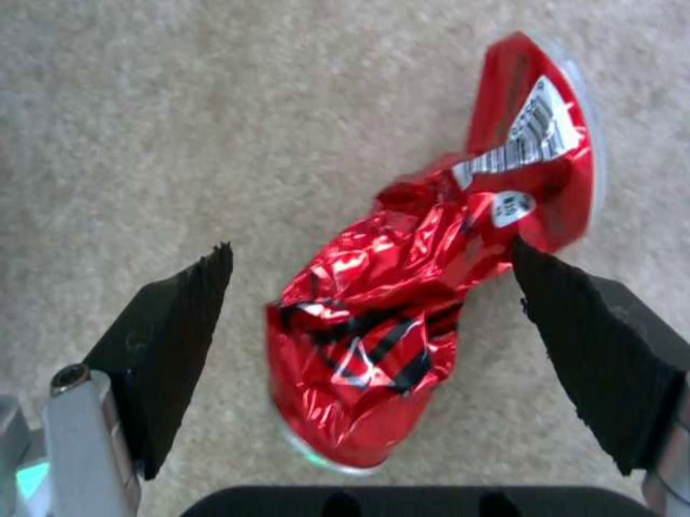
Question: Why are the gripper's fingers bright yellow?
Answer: They are black, not yellow.

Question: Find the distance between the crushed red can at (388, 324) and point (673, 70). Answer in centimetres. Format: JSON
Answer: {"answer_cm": 13.3}

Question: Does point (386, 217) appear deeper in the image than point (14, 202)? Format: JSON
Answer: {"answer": false}

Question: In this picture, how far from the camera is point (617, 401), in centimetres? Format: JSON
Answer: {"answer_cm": 8.0}

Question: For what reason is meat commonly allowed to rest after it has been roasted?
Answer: Resting helps the meat retain its juices when it is carved.

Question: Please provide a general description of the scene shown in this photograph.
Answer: A crumpled, shiny red can with dark markings and a white barcode label lies on a speckled, beige-grey surface. Black gripper fingers with grey fittings extend into view from the left and right, on either side of the can.

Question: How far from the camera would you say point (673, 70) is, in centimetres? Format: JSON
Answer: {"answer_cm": 13.5}

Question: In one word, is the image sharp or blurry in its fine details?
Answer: Blurry

